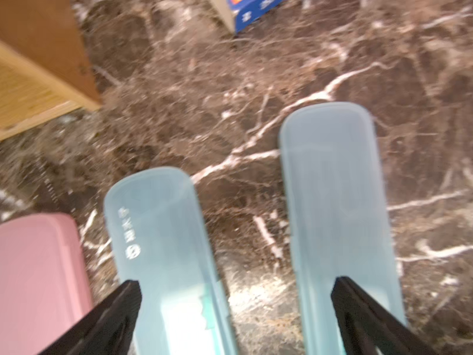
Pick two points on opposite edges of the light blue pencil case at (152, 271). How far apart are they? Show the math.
Actual span ≈ 8.3 cm
Edges: (120, 279), (212, 257)
Apparent span = sqrt((212 - 120)^2 + (279 - 257)^2) = 95 px
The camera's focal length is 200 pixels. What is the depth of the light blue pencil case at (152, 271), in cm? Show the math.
Depth = focal length * actual span / apparent span = 200 * 8.3 / 95 = 17.5 cm
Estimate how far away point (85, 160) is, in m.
0.184
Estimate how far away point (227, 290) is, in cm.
17.1
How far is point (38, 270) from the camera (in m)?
0.158
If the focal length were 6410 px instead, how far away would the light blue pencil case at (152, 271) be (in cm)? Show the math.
Depth = focal length * actual span / apparent span = 6410 * 8.3 / 95 = 560.0 cm
